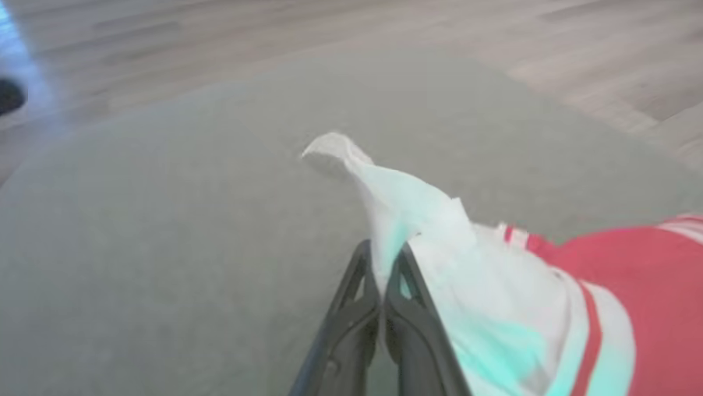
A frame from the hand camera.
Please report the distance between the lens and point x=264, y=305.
0.200 m
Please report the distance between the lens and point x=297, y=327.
0.188 m
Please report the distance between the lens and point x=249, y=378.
0.173 m
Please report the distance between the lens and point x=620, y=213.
0.228 m
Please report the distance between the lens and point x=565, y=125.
0.316 m
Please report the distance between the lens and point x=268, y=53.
1.369 m
